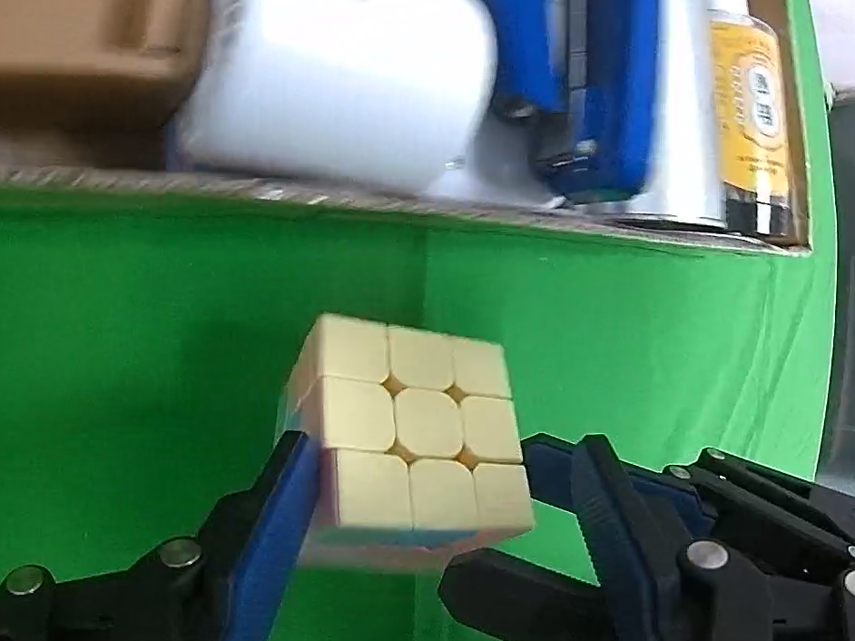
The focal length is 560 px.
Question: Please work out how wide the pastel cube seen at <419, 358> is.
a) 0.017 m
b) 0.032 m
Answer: a

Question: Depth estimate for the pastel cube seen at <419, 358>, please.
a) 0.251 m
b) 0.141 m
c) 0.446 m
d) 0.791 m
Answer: b

